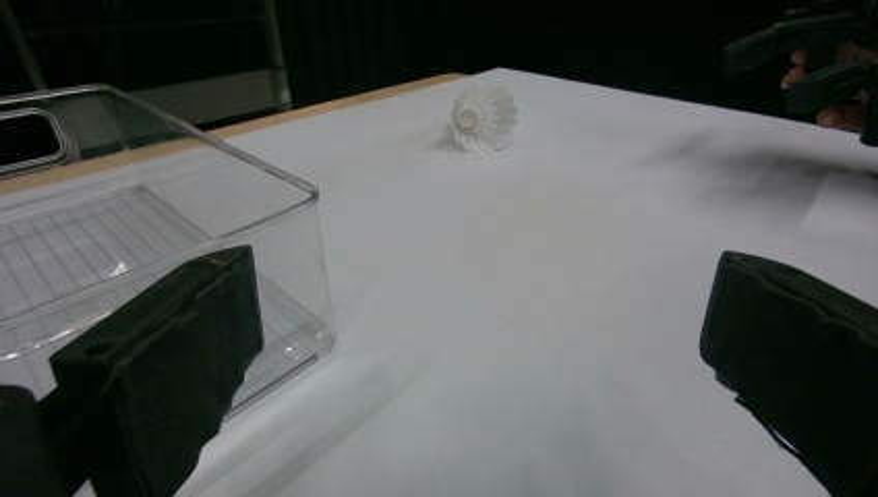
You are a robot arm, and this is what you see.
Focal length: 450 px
Prompt: open gripper how much for the white plastic shuttlecock at x=483, y=110? Answer in centimeters. No need to be exact. Format: JSON
Response: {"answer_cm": 6}

